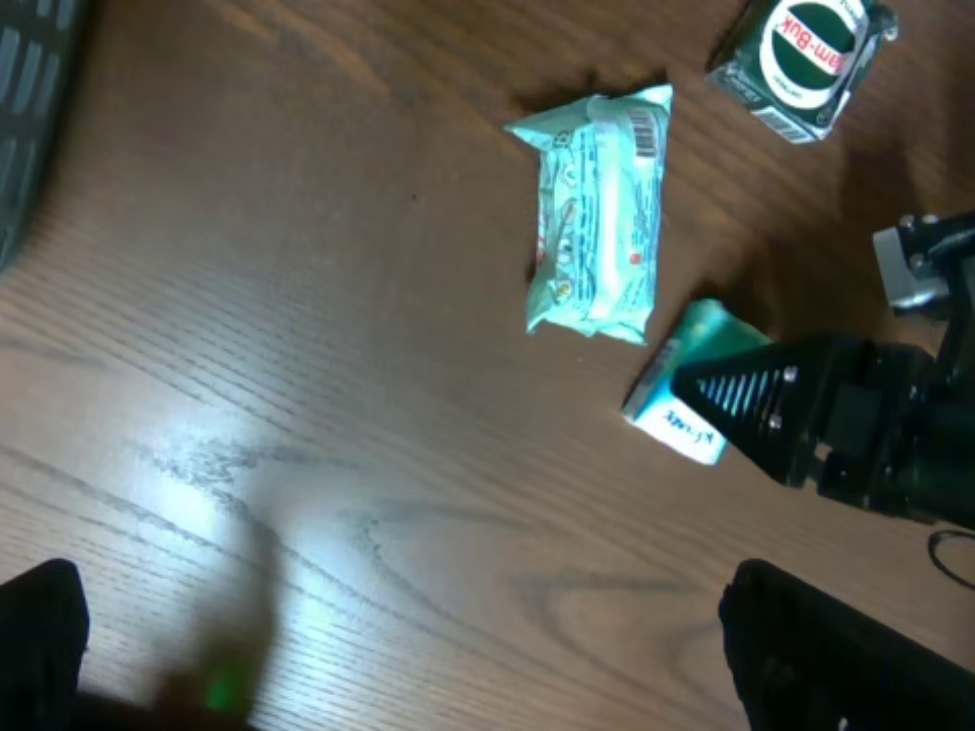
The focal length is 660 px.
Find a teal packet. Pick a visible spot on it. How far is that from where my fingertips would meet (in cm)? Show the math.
Where the fingertips would meet: pixel (393, 600), depth ≈ 9.5 cm
Teal packet: pixel (600, 139), depth ≈ 30.0 cm
Ahead = object depth - fingertip depth = 30.0 - 9.5 = 20.5 cm
Right of the fingertips ≈ 9.2 cm
Down from the fingertips ≈ -13.8 cm
Straight-line distance = √(ahead² + right² + down²) = √(20.5² + 9.2² + (-13.8)²) = 26.4 cm
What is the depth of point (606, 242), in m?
0.310
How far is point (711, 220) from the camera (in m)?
0.348
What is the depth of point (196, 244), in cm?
33.0
